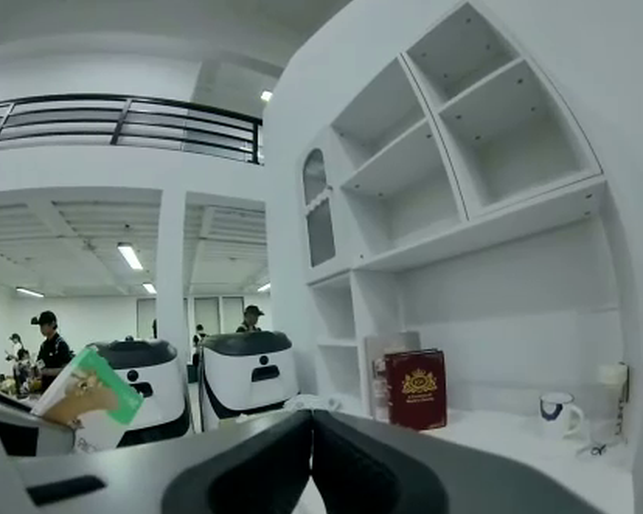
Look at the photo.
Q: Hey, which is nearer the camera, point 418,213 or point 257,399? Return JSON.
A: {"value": "point 418,213"}
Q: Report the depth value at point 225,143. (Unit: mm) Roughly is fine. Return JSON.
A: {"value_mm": 2745}
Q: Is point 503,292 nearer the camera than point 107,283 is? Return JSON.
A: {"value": true}
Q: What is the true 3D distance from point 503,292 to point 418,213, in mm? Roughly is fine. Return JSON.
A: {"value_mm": 409}
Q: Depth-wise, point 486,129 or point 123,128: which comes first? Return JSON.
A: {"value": "point 486,129"}
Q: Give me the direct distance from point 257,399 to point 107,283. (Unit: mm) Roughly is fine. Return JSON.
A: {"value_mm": 5458}
